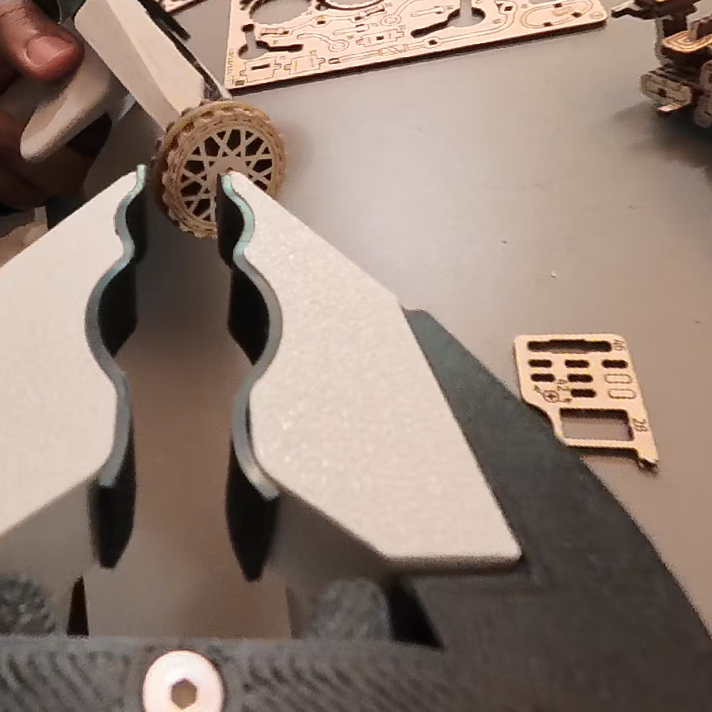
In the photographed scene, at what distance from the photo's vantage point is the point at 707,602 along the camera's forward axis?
0.598 feet

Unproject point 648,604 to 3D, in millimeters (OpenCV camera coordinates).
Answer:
(24, 21, 73)

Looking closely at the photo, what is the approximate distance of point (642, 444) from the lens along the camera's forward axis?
197mm

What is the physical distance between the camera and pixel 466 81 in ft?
0.941

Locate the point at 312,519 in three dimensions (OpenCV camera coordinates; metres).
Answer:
(-0.005, 0.016, 0.072)

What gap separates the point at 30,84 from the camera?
8.07 inches

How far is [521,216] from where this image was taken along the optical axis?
24.5 cm

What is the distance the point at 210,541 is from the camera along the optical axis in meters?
0.194

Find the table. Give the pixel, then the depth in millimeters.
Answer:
(511, 258), 236 millimeters

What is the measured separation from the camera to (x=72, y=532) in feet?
0.224

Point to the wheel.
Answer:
(239, 159)

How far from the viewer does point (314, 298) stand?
9.7cm

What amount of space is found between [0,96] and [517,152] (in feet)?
0.641

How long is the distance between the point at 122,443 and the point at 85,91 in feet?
0.481
